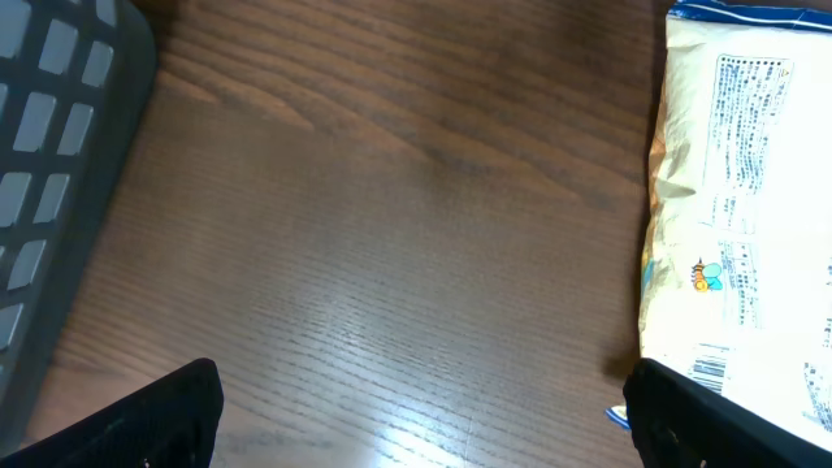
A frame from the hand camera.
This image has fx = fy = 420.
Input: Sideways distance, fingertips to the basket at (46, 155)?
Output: Left 17.2 cm.
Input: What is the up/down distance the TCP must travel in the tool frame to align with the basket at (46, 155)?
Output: Up 2.0 cm.
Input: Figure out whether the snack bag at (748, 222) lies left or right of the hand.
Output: Right.
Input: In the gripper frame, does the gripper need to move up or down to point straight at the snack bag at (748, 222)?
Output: Down.
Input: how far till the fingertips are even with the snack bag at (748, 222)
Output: 13.5 cm.
